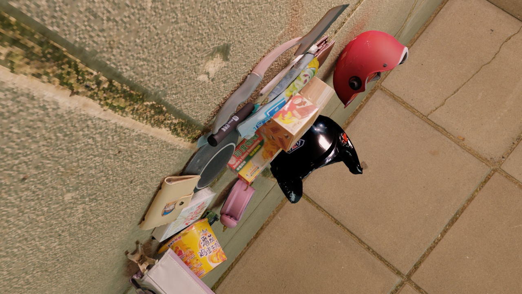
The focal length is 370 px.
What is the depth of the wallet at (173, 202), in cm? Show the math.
Endpoints: (139, 228), (199, 176)
Physical size ~ 14.0 cm
Size in the image = sqrt((199 - 139)**2 + (228 - 176)**2) = 79 px
Distance from the camera = focal length * physical size / size in the image = 370 * 14.0 / 79 = 65.6 cm
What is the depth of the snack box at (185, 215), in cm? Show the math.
Endpoints: (157, 241), (213, 191)
Physical size ~ 16.0 cm
Size in the image = sqrt((213 - 157)**2 + (241 - 191)**2) = 75 px
Distance from the camera = focal length * physical size / size in the image = 370 * 16.0 / 75 = 78.9 cm
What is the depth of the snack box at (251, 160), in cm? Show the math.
Endpoints: (271, 140), (238, 176)
Physical size ~ 11.2 cm
Size in the image = sqrt((271 - 238)**2 + (176 - 140)**2) = 49 px
Distance from the camera = focal length * physical size / size in the image = 370 * 11.2 / 49 = 84.6 cm
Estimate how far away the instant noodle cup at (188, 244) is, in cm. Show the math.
Endpoints: (158, 253), (206, 218)
Physical size ~ 14.0 cm
Size in the image = sqrt((206 - 158)**2 + (253 - 218)**2) = 59 px
Distance from the camera = focal length * physical size / size in the image = 370 * 14.0 / 59 = 87.8 cm
